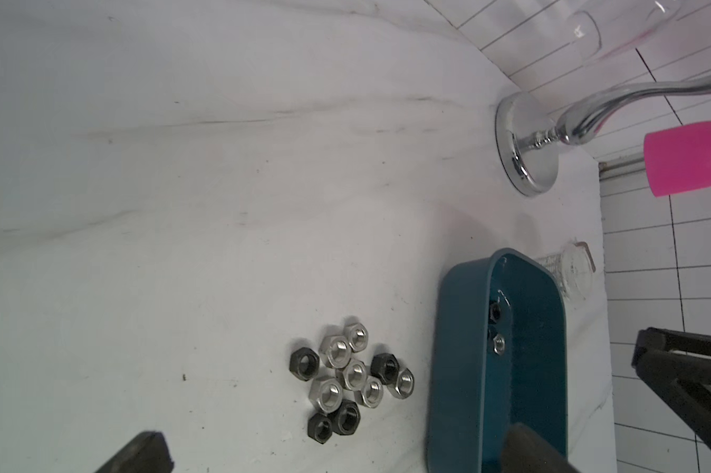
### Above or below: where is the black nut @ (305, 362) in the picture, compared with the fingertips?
above

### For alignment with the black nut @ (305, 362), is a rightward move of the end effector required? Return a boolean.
false

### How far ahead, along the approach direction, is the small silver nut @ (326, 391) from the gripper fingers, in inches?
5.8 inches

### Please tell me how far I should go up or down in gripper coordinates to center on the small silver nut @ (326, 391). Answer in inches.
down by 5.9 inches

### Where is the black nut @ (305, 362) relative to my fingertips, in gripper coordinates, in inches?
left by 0.5 inches, down by 4.9 inches, forward by 6.0 inches

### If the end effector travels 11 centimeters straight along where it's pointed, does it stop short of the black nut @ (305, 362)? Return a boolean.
true

